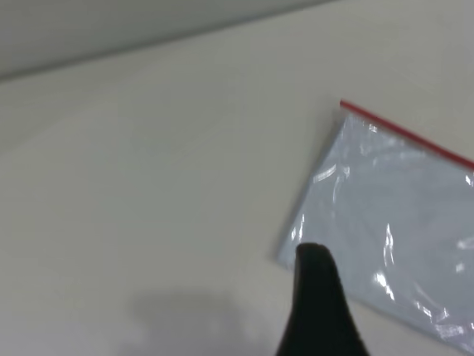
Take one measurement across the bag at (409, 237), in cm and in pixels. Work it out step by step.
Actual size ≈ 23.1 cm
Edges: (377, 308), (450, 151)
Size in the image = √((450 − 377)² + (308 − 151)²) = 173 px
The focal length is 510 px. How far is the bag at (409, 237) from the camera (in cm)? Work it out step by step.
Depth = focal length × actual size / size in the image = 510 × 23.1 / 173 = 68.1 cm
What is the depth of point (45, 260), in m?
0.627
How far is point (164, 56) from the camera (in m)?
0.711
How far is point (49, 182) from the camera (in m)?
0.656
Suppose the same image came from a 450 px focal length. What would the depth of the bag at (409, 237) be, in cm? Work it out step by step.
Depth = focal length × actual size / size in the image = 450 × 23.1 / 173 = 60.1 cm
